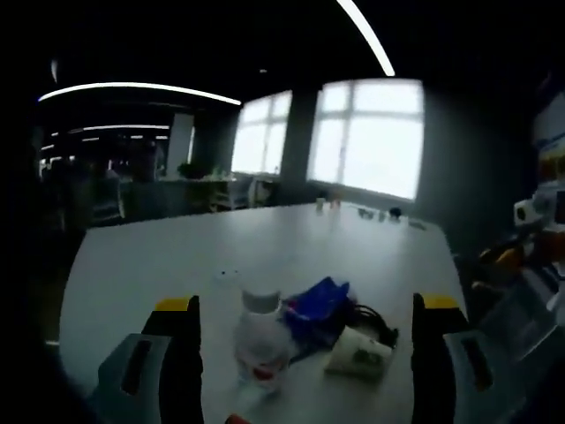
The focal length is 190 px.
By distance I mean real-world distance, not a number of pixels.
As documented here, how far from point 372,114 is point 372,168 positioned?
0.81 metres

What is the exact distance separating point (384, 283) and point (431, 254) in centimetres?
46.3

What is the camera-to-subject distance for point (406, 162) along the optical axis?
2.10 m

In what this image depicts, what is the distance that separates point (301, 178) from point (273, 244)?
8.598 ft

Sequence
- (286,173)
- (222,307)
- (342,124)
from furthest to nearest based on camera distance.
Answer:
(286,173) → (342,124) → (222,307)

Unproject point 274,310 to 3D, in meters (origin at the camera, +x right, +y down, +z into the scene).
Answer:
(-0.022, 0.075, 0.138)

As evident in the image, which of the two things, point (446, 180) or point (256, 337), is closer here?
point (256, 337)

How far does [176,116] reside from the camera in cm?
395.3

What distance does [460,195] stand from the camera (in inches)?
65.81

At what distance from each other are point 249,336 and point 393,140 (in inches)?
104.41

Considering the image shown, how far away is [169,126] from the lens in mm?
4073

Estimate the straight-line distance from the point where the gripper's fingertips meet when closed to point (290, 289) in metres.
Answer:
0.32

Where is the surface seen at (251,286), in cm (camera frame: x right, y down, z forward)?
(-4.0, 5.4, 13.8)

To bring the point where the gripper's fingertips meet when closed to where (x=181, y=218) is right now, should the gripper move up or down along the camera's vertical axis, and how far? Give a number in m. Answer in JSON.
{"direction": "up", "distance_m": 0.046}

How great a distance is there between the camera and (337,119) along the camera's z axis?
8.594ft

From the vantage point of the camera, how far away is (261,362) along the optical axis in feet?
0.43

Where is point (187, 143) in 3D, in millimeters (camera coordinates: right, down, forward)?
(-3437, -2237, 4591)

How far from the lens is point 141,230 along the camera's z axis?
56.3 cm

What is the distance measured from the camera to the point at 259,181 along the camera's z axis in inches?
122.56

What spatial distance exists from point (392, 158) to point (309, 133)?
1468 mm

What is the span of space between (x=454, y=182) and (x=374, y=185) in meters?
1.12

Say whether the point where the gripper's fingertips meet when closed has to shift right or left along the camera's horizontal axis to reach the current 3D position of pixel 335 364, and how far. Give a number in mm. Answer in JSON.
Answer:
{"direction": "right", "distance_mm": 48}

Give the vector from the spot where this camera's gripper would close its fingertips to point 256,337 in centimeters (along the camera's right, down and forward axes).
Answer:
(-3.5, 4.9, 0.5)

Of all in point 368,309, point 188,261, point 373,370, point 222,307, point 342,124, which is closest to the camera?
point 373,370

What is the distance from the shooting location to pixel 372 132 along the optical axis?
2330mm

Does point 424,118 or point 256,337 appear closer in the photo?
point 256,337

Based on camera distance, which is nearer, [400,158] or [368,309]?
[368,309]
